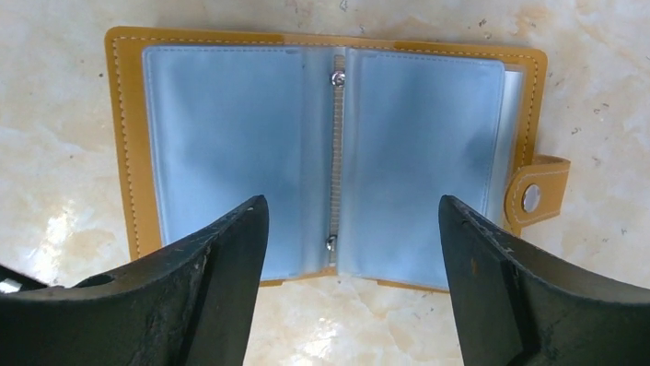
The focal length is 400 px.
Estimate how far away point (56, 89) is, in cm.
16.0
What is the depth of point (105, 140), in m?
0.166
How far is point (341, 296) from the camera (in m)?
0.188
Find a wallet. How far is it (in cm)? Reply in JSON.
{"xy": [354, 126], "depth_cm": 16.0}
